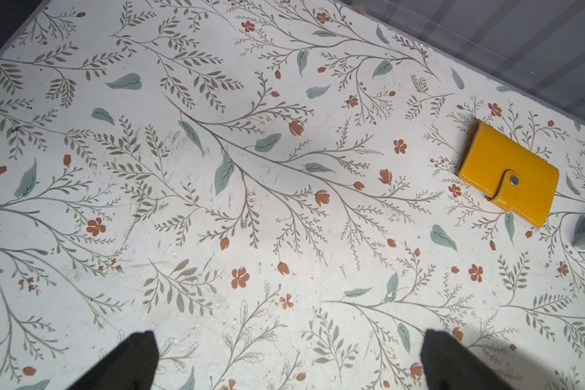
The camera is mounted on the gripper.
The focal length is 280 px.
Operator: For the next grasp on the yellow wallet, shift left or shift right? Tell me briefly.
Robot: The yellow wallet? right.
Operator: how far is the yellow wallet in front of gripper along the direction its pointing
(in centimeters) Tell me briefly.
Robot: Close to 21.1 cm.
